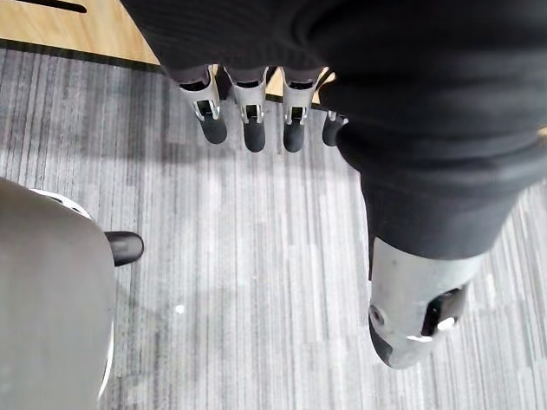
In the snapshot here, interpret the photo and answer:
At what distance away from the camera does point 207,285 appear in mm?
599

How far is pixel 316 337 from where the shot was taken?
2.168 ft

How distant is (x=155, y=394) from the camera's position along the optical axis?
537mm

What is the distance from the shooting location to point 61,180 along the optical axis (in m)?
0.541

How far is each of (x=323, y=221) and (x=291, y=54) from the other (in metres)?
0.668

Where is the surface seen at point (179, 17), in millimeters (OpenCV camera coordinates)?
(-24, -48, 69)

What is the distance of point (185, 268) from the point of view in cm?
59.0

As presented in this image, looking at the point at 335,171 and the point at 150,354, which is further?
the point at 335,171

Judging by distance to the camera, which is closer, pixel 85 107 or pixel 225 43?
pixel 225 43

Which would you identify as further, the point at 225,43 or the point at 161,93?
the point at 161,93

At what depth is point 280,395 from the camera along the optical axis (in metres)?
0.610

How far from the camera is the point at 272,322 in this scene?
632 mm

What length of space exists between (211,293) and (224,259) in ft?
0.262

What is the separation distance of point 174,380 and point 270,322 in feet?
0.767

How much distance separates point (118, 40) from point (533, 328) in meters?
1.516

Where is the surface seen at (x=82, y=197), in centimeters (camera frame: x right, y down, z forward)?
(-38.9, -1.5, 54.8)

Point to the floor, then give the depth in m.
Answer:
[257,273], 0.640 m

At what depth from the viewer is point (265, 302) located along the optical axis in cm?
63.4
